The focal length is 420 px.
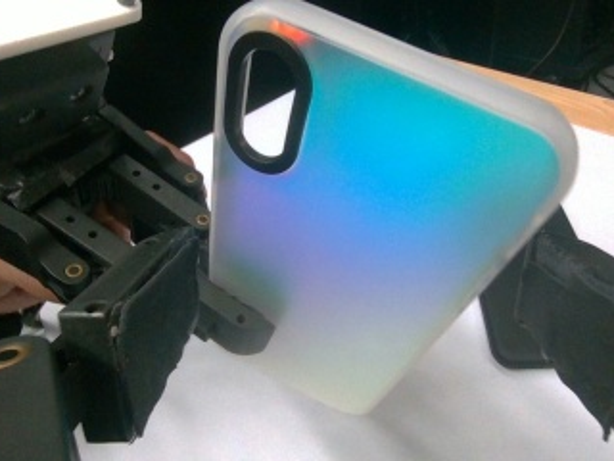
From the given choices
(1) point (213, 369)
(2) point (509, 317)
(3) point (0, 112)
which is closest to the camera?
(3) point (0, 112)

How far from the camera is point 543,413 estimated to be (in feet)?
0.754

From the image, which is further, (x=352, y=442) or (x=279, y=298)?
(x=352, y=442)

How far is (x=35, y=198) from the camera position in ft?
0.486

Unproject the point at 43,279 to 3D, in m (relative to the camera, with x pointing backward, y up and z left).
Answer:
(-0.144, -0.017, 0.090)

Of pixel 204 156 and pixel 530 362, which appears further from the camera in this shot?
pixel 204 156

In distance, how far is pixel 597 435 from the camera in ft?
0.712

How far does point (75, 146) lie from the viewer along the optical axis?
170 mm

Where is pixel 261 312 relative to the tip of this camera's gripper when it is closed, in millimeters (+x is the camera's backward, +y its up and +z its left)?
(-45, -24, 28)

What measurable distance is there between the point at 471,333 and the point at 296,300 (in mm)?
174

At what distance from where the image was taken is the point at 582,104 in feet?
1.508

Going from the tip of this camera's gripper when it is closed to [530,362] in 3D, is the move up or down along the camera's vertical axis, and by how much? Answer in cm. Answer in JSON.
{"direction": "down", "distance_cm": 7.2}

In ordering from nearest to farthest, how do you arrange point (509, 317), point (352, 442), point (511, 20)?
point (352, 442)
point (509, 317)
point (511, 20)

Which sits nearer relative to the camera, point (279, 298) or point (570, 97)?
point (279, 298)

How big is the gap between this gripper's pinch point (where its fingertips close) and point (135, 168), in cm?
11.1

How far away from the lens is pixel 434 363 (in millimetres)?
264

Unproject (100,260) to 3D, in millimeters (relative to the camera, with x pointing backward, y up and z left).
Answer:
(-150, -11, 73)

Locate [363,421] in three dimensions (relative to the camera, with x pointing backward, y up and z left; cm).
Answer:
(-24.8, -11.4, -3.4)

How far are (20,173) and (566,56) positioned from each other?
1.686m

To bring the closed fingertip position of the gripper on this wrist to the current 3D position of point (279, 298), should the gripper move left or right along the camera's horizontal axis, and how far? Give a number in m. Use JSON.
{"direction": "left", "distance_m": 0.021}

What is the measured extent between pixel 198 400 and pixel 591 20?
5.674 ft

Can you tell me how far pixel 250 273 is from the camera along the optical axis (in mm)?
149

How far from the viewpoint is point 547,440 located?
0.221 metres

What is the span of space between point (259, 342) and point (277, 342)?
20mm

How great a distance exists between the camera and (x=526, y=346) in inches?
9.83

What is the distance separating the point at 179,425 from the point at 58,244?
17.6 centimetres

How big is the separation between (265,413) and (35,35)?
0.230 meters
